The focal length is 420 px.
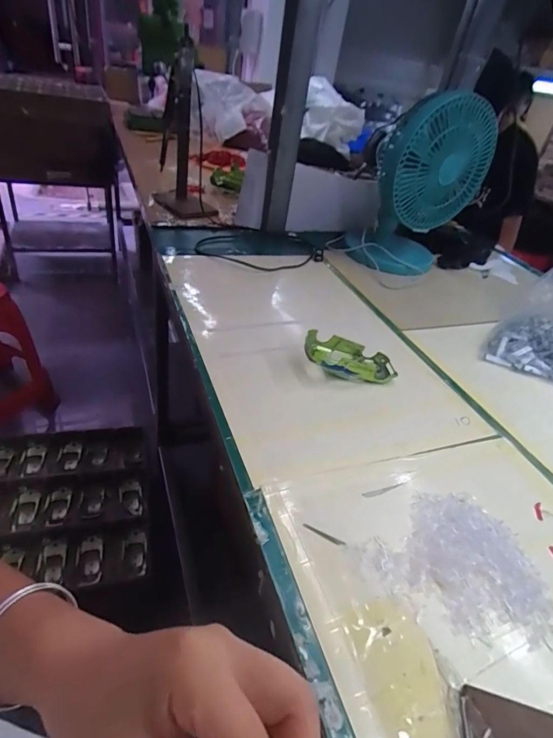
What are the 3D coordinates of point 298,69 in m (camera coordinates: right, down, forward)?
(0.040, -0.535, 0.758)

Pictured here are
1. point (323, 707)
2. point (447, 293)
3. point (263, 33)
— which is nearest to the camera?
point (323, 707)

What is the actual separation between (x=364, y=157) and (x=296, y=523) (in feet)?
4.059

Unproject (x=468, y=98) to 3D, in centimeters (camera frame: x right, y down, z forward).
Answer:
(32.1, -45.1, 70.6)

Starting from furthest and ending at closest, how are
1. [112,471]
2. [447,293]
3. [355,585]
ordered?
[112,471] > [447,293] > [355,585]

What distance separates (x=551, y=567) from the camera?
38.6 centimetres

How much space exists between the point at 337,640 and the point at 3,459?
1.054 metres

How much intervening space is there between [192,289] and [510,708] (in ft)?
1.967

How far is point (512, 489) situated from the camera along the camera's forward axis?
451mm

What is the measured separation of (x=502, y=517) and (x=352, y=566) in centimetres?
17.4

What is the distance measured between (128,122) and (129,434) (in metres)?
1.132

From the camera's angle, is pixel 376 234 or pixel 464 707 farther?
pixel 376 234

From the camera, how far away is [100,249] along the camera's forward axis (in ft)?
6.823

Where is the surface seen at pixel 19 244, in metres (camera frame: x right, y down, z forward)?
(-1.224, -0.595, 2.017)

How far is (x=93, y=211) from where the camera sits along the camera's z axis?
8.439 ft

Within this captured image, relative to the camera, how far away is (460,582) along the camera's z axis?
1.162 ft

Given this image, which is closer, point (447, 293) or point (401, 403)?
point (401, 403)

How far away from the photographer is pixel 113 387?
1716 mm

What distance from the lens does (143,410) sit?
68.06 inches

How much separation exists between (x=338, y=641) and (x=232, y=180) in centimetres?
108.2

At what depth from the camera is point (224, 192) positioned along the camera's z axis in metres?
1.096

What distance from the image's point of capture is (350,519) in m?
0.394

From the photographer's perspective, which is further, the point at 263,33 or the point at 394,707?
the point at 263,33
